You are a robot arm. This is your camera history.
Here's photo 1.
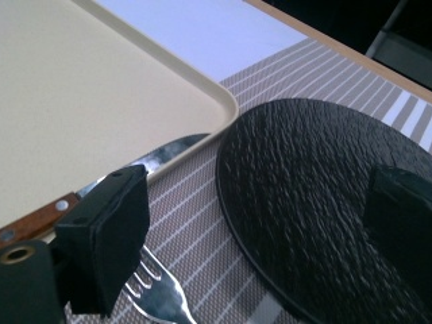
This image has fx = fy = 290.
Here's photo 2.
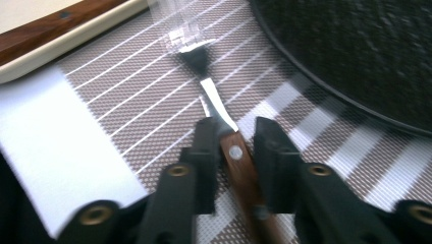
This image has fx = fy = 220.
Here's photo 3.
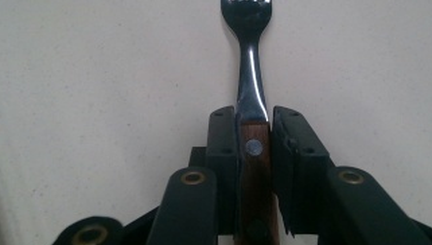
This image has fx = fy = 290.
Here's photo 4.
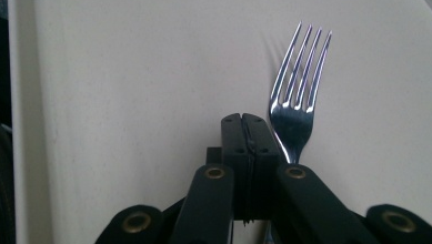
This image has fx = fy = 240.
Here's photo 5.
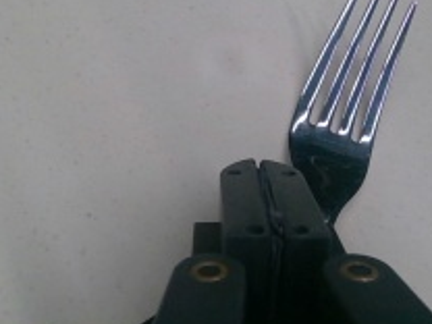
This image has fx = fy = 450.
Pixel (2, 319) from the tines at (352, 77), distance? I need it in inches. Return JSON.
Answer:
{"answer_in": 4.4}
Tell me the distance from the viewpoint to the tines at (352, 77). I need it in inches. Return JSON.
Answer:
{"answer_in": 5.4}
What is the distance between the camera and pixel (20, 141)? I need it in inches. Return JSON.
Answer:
{"answer_in": 4.3}
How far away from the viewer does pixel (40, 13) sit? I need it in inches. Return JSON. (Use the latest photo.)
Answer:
{"answer_in": 4.9}
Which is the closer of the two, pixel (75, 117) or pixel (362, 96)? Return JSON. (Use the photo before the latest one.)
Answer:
{"answer": "pixel (75, 117)"}
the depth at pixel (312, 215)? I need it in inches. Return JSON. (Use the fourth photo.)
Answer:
{"answer_in": 2.1}
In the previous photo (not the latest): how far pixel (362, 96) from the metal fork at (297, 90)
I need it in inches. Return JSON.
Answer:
{"answer_in": 1.6}
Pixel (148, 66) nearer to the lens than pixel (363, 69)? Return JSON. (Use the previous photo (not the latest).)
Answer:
{"answer": true}
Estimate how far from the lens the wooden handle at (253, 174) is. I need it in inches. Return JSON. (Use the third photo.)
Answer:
{"answer_in": 3.4}
